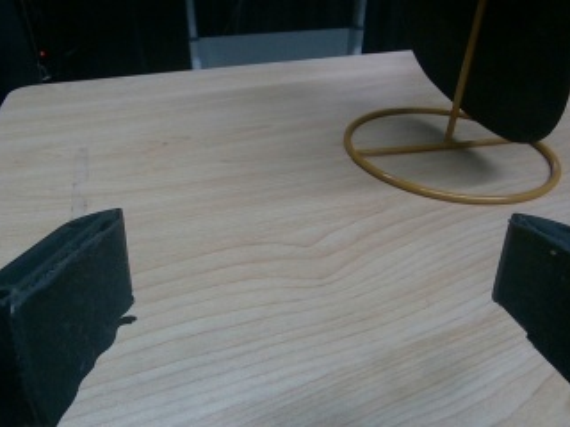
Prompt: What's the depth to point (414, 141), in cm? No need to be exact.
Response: 32

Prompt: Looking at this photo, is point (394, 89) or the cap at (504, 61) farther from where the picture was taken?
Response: point (394, 89)

